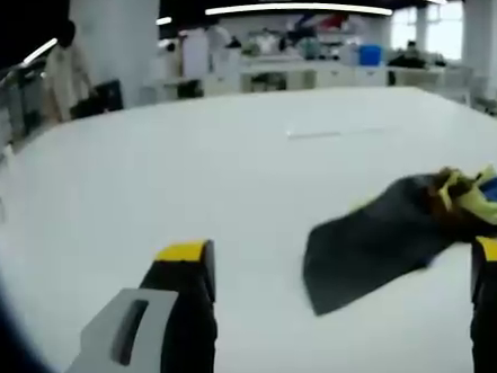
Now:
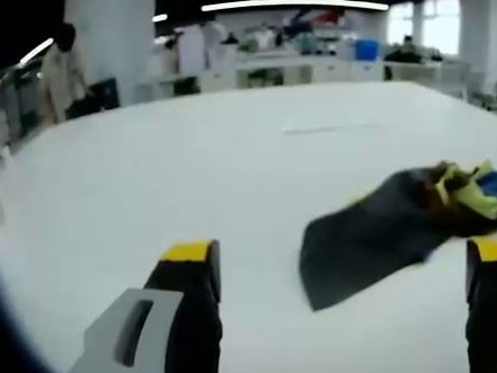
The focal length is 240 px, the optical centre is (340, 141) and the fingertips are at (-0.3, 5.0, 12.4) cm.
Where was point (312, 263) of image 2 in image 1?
[316, 268]
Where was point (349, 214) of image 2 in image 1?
[353, 220]
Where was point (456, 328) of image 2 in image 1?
[460, 331]
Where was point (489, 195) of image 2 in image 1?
[492, 201]
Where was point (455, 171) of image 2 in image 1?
[459, 177]
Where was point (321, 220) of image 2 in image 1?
[325, 225]
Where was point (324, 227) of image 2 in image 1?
[327, 232]
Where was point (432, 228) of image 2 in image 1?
[435, 234]
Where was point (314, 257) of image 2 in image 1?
[318, 262]
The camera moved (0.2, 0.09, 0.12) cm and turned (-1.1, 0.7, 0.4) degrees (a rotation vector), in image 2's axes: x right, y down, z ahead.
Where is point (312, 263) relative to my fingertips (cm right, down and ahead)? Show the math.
Match in image 1: (316, 268)
Lens distortion: too large to triangulate
Depth ≈ 20.9 cm
Right of the camera ≈ -2.7 cm
Down from the camera ≈ 11.8 cm
From the fingertips = (right, down, depth) - fingertips = (-2.7, 11.8, 20.9) - (-0.3, 5.0, 12.4) = (-2.4, 6.8, 8.5) cm
Between the fingers? no
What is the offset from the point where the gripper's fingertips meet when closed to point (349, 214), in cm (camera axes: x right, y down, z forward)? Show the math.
Match in image 1: (353, 220)
Lens distortion: small
Corrected for the turn = (353, 220) rotated by (1.1, -0.7, -0.4) degrees = (351, 215)
Shift in x = 351 - 349 = 2 px, too small to triangulate
Depth ≈ 26.6 cm
Right of the camera ≈ 1.1 cm
Down from the camera ≈ 8.4 cm
From the fingertips = (right, down, depth) - fingertips = (1.1, 8.4, 26.6) - (-0.3, 5.0, 12.4) = (1.4, 3.4, 14.2) cm
Between the fingers? no
